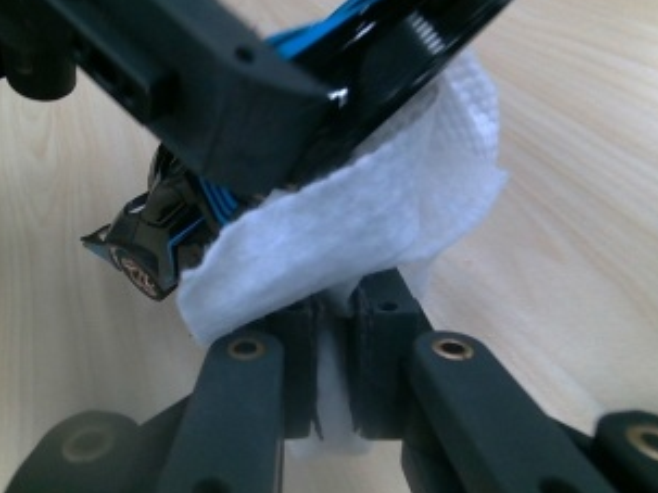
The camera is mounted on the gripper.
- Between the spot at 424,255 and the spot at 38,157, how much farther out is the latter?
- 0.190 meters.
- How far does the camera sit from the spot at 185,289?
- 0.077 meters.
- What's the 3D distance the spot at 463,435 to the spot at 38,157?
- 0.326 meters.
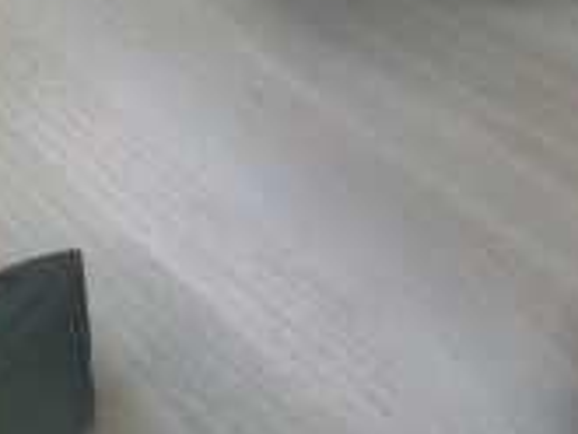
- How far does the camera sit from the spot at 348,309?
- 0.110 meters.
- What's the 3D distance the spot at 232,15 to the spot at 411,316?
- 0.063 meters.
